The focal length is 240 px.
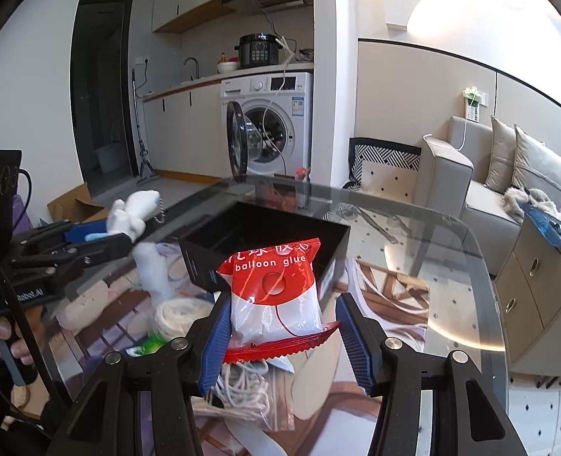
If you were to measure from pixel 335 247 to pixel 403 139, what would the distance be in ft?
5.099

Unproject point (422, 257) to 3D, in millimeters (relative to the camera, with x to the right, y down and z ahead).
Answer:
(258, 52, 372)

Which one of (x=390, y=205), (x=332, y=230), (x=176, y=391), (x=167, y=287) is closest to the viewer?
(x=176, y=391)

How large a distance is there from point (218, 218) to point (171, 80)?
2555 mm

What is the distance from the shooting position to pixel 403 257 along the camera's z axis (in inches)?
14.98

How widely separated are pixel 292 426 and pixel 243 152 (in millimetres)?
1105

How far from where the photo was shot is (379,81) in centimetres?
132.0

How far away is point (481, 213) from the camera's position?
744 millimetres

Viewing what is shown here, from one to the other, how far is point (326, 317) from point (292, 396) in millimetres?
105

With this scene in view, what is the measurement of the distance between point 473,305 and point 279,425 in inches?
11.70

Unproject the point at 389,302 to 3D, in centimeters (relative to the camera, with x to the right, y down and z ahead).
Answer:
(13.6, 9.2, 26.3)

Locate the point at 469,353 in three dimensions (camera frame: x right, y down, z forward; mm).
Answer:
(219, 143, 177)

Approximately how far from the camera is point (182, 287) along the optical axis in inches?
11.65

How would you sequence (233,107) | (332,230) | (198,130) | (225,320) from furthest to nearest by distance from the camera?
(198,130), (233,107), (332,230), (225,320)

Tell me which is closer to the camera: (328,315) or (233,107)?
(328,315)

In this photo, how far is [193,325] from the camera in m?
0.088

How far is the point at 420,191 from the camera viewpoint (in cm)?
110.1

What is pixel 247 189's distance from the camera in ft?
2.040

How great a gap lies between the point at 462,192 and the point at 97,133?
3.238 metres

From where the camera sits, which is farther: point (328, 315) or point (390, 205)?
point (390, 205)

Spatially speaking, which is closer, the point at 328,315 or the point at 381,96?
the point at 328,315

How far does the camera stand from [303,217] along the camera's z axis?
0.984 ft

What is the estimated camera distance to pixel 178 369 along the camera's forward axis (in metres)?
0.062
